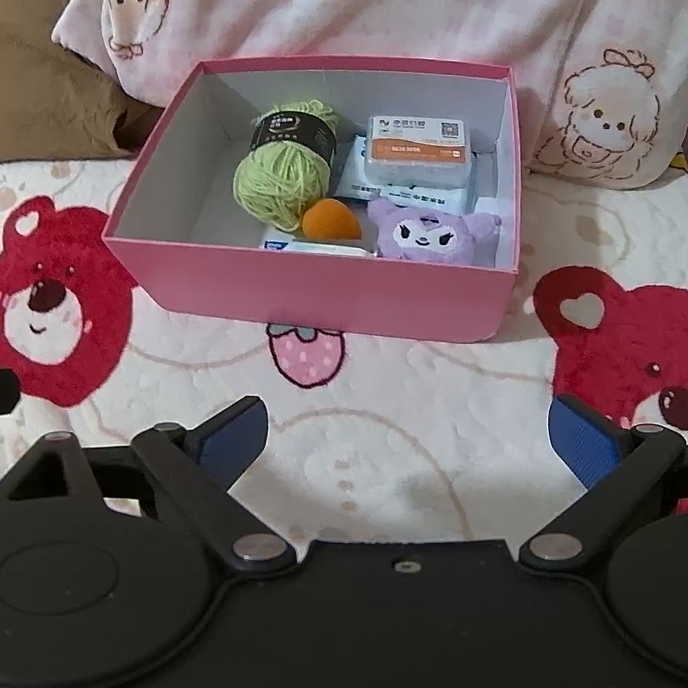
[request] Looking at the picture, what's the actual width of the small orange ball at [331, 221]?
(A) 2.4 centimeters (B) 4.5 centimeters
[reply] (B)
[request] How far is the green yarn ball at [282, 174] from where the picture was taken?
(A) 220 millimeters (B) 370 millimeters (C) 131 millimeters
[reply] (B)
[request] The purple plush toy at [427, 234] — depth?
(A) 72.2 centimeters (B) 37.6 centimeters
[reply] (B)
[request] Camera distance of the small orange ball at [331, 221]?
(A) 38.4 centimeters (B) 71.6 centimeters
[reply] (A)
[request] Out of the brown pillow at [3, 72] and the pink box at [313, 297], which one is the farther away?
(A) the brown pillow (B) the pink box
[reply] (A)
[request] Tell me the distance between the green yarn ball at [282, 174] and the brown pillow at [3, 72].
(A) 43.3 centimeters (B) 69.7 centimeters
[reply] (A)
